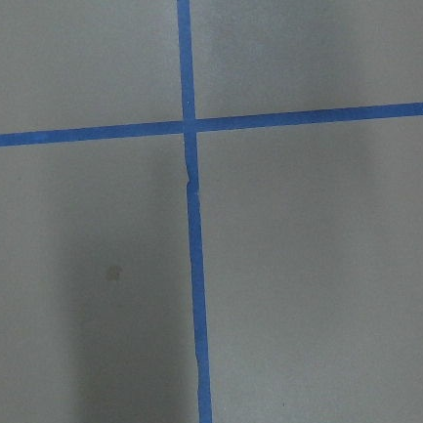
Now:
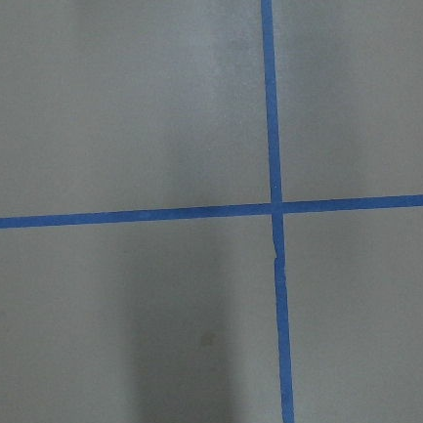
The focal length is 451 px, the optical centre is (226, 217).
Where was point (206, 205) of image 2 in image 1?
[110, 124]
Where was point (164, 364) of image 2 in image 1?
[66, 302]
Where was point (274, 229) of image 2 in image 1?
[187, 149]
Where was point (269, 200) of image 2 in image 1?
[180, 118]
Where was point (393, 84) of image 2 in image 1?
out of view
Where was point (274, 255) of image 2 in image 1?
[187, 179]
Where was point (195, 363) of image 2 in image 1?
[100, 300]
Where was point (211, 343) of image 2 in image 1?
[117, 277]
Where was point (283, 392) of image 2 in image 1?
[197, 328]
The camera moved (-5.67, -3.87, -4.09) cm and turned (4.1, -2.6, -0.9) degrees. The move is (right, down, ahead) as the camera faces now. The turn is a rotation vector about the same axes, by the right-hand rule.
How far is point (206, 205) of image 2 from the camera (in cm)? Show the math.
Match in image 1: (110, 124)
Lens distortion: small
Corrected for the turn = (110, 124) rotated by (-4.1, 2.6, 0.9) degrees = (134, 156)
Shift in x = 134 - 206 = -72 px
Pixels from centre = 134 - 226 = -92 px
Depth = (focal length × move right - pixels from centre × move ahead) / shift = (451 × (-5.67) - (-92) × (-4.09)) / (-72) = (-2557.17 - 376.28) / (-72) = -2933.45 / (-72) = 40.7 cm
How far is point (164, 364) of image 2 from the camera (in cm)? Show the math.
Match in image 1: (66, 302)
Lens distortion: small
Corrected for the turn = (66, 302) rotated by (-4.1, 2.6, 0.9) degrees = (85, 332)
Shift in x = 85 - 164 = -79 px
Pixels from centre = 85 - 226 = -141 px
Depth = (focal length × move right - pixels from centre × move ahead) / shift = (451 × (-5.67) - (-141) × (-4.09)) / (-79) = (-2557.17 - 576.69) / (-79) = -3133.86 / (-79) = 39.7 cm
